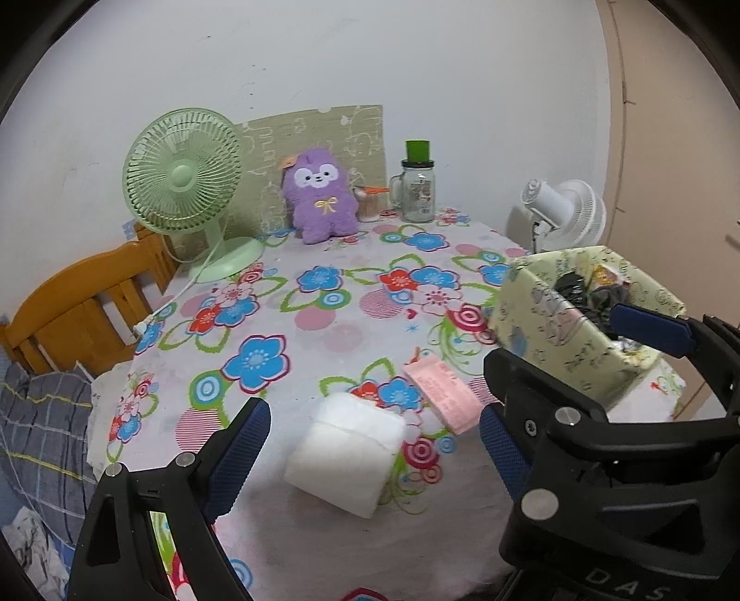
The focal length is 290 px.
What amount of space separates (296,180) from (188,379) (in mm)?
437

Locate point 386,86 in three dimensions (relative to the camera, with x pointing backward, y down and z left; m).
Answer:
(-0.509, -0.569, -0.031)

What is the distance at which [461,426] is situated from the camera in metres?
0.220

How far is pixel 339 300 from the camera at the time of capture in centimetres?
38.9

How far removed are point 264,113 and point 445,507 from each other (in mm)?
730

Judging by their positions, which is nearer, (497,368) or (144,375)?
(497,368)

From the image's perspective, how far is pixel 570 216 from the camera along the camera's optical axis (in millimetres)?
660

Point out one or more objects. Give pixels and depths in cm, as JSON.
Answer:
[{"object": "flat pink packet", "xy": [442, 391], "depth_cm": 24.7}, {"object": "small cup", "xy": [370, 206], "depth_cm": 60.8}, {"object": "green desk fan", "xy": [185, 171], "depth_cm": 31.4}, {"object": "white soft pack", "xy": [345, 451], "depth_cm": 19.6}, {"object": "purple plush toy", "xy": [322, 201], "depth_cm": 52.3}, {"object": "white fan", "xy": [564, 213], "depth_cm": 66.3}]

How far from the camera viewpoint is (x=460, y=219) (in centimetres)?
62.4

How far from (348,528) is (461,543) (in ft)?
0.270

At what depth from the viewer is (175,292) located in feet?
1.501

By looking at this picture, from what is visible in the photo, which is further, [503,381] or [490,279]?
[490,279]

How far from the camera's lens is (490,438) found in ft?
0.289

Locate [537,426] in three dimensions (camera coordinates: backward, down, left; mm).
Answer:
(-63, 27, -43)

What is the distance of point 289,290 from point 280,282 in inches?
1.37

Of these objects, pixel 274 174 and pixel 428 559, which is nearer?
pixel 428 559

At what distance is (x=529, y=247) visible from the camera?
960mm

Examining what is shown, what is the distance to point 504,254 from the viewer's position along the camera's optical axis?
474mm
